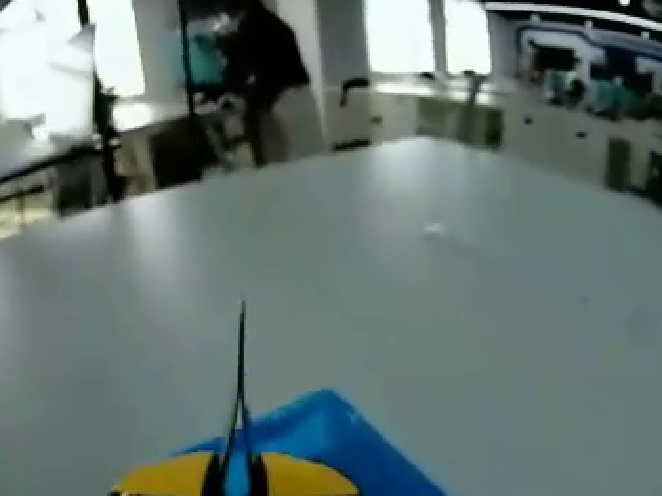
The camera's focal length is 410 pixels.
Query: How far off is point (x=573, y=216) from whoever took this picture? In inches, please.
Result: about 24.5 inches
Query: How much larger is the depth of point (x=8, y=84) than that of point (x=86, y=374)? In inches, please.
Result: about 96.1 inches
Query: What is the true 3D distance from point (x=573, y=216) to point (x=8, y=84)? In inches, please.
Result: about 168.8 inches
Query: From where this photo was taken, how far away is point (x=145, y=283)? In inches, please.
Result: about 16.4 inches
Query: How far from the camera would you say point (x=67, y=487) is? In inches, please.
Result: about 7.1 inches
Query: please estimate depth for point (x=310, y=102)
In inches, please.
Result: about 88.7 inches
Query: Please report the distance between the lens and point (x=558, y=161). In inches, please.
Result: about 85.5 inches
